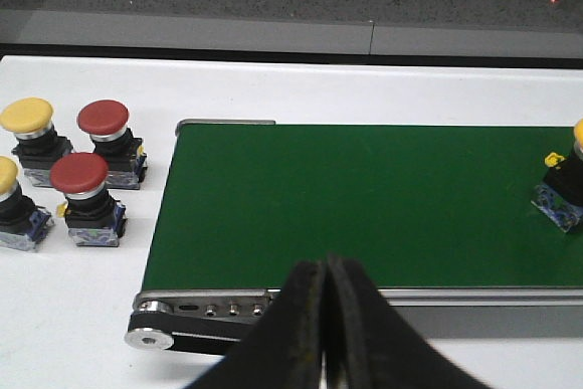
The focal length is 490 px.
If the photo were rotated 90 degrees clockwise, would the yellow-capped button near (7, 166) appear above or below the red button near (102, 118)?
Above.
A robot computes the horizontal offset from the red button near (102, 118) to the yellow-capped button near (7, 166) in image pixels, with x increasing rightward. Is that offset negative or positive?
Negative.
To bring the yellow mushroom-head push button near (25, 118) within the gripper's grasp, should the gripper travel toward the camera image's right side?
No.
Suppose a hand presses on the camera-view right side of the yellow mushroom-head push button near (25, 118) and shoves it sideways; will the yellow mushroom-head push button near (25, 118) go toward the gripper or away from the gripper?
Away from the gripper.
